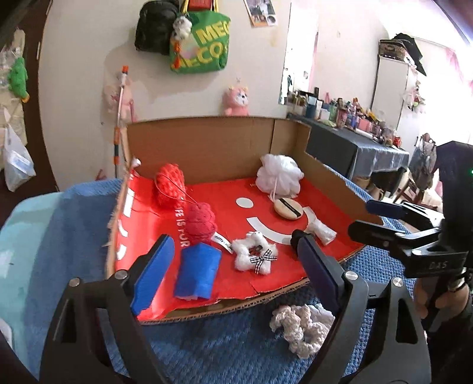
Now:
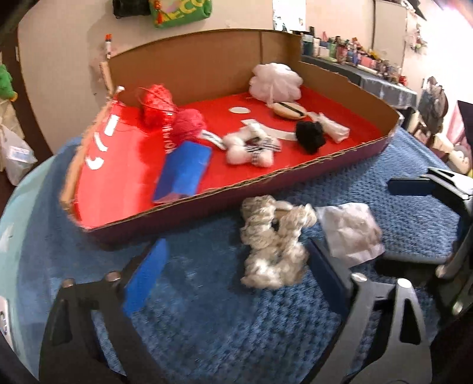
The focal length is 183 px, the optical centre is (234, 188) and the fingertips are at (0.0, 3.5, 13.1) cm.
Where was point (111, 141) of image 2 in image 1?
[129, 224]
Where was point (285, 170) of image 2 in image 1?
[279, 295]
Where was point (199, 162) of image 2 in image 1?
[213, 268]
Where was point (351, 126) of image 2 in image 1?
[339, 225]
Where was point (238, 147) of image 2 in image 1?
[244, 257]
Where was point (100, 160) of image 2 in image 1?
[123, 248]
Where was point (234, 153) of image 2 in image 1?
[241, 262]
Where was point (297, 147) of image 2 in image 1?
[291, 253]
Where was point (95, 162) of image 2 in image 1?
[120, 250]
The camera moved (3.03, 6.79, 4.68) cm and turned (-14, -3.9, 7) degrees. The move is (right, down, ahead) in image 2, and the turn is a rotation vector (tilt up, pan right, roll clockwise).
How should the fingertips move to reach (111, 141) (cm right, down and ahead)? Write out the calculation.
Same point in image 1: (129, 224)
Lens distortion: too large to triangulate
Depth ≈ 18.1 cm
Right of the camera ≈ -15.2 cm
Down from the camera ≈ -5.7 cm
From the fingertips = (right, down, depth) - fingertips = (-15.2, -5.7, 18.1) - (0.0, 3.5, 13.1) = (-15.2, -9.2, 5.0) cm
Would closing now pinch that exact spot? no
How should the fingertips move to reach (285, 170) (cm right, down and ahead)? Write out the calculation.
Same point in image 1: (279, 295)
Lens distortion: too large to triangulate
Depth ≈ 11.8 cm
Right of the camera = (x - centre x) × depth / focal length = (285 - 234) × 11.8 / 183 = 3.3 cm
Down from the camera = (y - centre y) × depth / focal length = (170 - 188) × 11.8 / 183 = -1.2 cm
From the fingertips = (right, down, depth) - fingertips = (3.3, -1.2, 11.8) - (0.0, 3.5, 13.1) = (3.3, -4.7, -1.3) cm
Would closing now pinch that exact spot? no
